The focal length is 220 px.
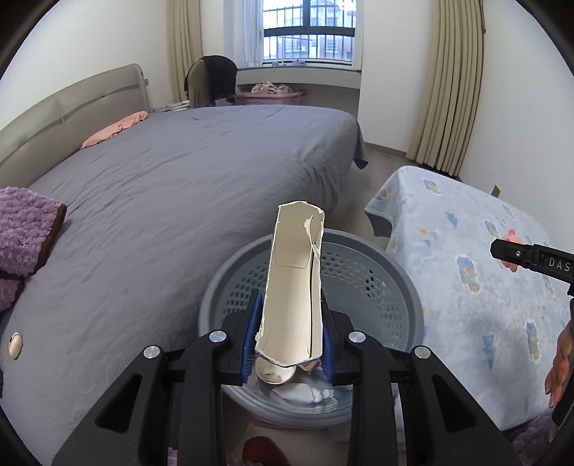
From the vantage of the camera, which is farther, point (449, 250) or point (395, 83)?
point (395, 83)

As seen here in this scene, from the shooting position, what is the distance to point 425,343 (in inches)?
8.20

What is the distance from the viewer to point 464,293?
0.26 meters

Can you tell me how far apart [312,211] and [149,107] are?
268.6 cm

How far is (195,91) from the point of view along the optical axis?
4.750 ft

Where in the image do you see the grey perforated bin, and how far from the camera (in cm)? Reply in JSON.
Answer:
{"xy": [405, 286], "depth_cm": 24.6}

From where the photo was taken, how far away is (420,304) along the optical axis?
0.22 m

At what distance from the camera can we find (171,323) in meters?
0.23

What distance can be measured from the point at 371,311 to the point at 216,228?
285mm

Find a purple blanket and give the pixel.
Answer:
[25,233]

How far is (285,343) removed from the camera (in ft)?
0.27

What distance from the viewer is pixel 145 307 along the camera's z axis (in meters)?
0.22

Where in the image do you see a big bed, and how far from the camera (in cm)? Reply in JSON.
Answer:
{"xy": [187, 186], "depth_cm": 41.4}

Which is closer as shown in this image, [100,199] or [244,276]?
[244,276]

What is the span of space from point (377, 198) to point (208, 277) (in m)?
0.57

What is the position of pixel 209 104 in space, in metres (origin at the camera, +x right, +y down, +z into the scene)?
(-0.711, -1.236, 1.640)

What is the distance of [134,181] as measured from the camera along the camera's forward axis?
1.507ft

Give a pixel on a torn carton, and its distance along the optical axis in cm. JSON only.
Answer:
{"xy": [294, 283], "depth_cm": 9.9}

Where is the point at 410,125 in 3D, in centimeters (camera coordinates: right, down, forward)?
(111.5, -104.0, 156.7)

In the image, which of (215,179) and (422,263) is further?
(215,179)

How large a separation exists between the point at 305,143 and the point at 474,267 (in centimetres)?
54.9
